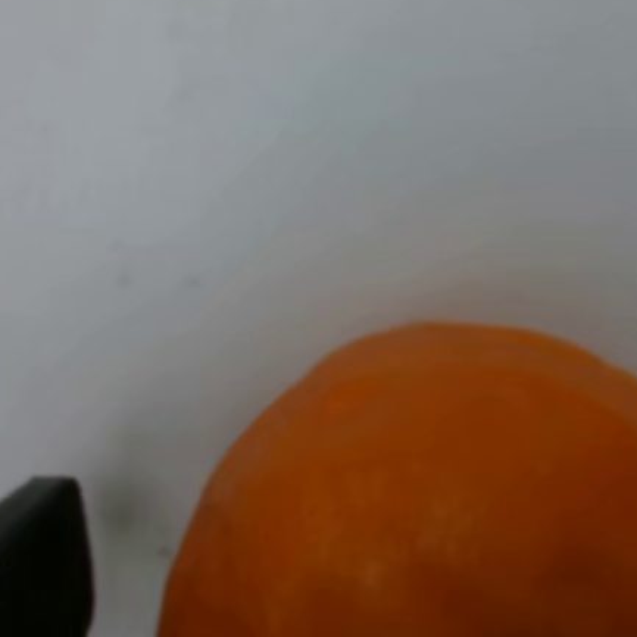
How much higher or lower than the tool line is the orange @ [462, 490], as seen by the wrist camera (inches)?
According to the wrist camera, the orange @ [462, 490] sits relative to the claw's center line at 0.9 inches up.
How far to the side of the end effector does the orange @ [462, 490] lie (inches)?
The lateral shift required before the jaws line up with the orange @ [462, 490] is 0.1 inches to the right.
